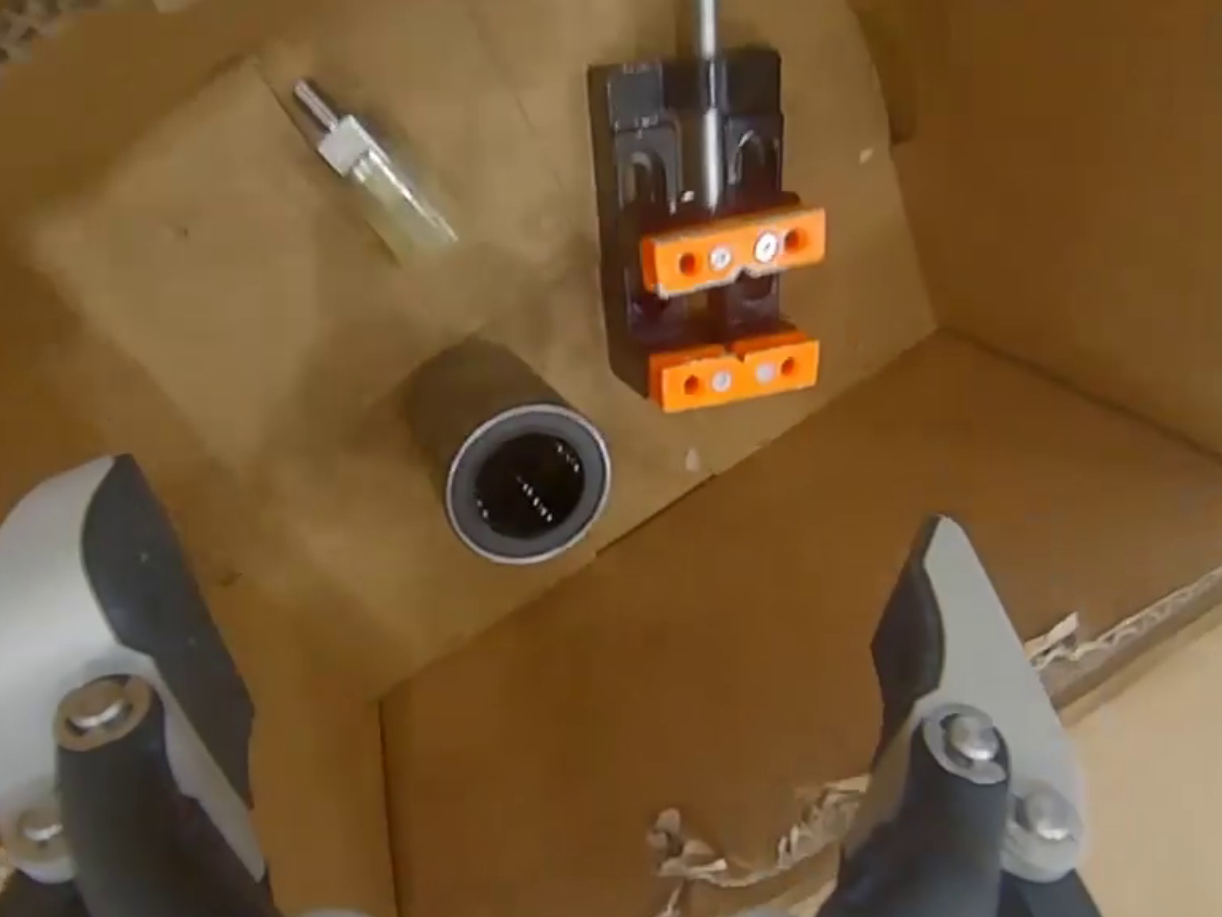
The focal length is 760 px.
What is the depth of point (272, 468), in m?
0.27
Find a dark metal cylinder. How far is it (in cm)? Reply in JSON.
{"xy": [522, 459], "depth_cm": 23.5}
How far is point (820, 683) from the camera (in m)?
0.23
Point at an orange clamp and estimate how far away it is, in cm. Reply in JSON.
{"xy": [762, 242], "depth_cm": 23.1}
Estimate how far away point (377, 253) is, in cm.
24.9
